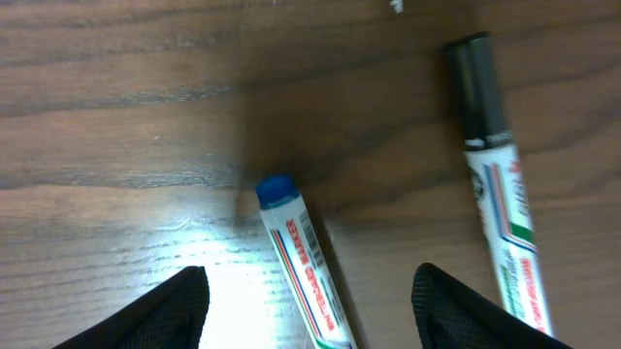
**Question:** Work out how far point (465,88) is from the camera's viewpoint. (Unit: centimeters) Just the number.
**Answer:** 10.7

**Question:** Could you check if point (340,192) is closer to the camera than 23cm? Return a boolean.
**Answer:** True

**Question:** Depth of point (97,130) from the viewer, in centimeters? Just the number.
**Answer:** 11.3

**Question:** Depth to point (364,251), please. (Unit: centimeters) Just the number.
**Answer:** 12.4

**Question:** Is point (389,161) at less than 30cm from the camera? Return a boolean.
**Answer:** True

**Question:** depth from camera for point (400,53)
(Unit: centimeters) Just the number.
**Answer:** 11.3

